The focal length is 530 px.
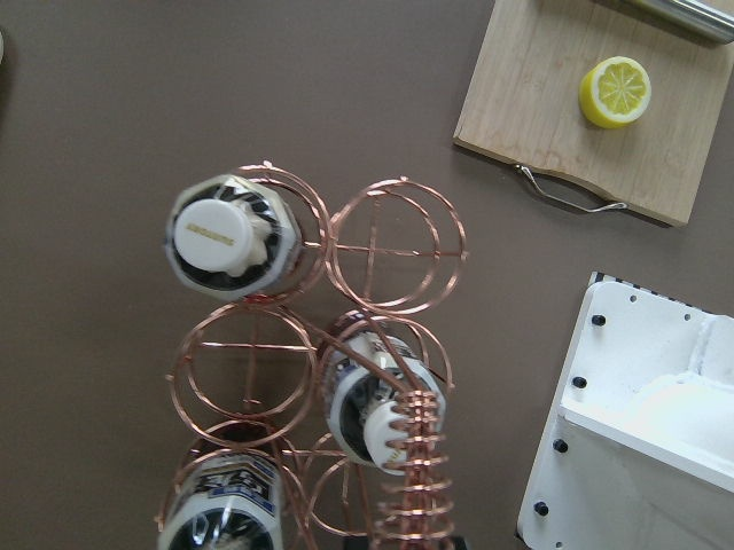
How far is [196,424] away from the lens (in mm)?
448

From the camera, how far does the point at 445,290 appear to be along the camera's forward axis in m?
0.475

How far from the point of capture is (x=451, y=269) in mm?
480

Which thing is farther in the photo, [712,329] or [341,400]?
[712,329]

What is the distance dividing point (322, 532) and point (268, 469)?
13.6 centimetres

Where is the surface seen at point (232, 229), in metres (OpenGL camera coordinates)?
(-0.066, 0.024, -0.262)

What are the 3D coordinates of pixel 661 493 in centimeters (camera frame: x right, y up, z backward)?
(25.0, -18.4, -45.3)

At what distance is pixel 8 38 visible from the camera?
0.429 metres

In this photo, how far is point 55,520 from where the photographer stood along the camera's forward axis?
433mm

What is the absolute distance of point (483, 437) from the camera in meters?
0.483

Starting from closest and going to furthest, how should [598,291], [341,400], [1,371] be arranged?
[341,400] → [1,371] → [598,291]

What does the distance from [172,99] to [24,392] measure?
0.883 feet

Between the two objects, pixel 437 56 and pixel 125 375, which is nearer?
pixel 125 375

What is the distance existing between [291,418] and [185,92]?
0.291 meters

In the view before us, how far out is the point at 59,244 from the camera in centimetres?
43.4

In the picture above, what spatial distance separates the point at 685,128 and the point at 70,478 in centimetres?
62.0

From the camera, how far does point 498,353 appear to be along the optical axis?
485mm

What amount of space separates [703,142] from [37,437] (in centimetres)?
63.9

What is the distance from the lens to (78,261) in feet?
1.432

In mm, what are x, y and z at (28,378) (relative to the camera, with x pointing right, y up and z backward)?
(-275, -81, -431)

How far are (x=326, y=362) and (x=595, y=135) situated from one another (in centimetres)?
32.1

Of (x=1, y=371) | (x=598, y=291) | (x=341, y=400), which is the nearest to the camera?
(x=341, y=400)

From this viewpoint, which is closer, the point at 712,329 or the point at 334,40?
the point at 334,40
